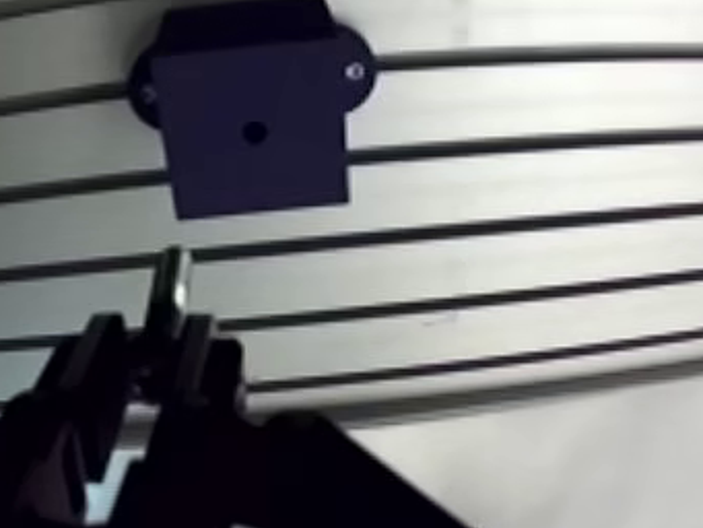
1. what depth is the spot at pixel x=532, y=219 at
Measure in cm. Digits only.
44.4
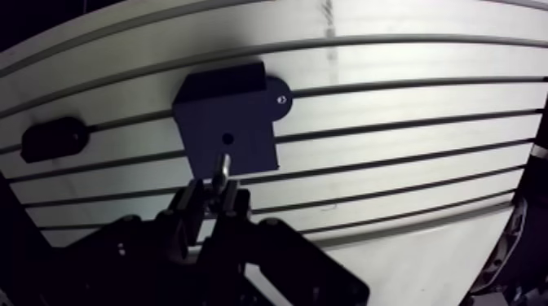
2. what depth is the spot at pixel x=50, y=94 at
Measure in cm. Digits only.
28.9
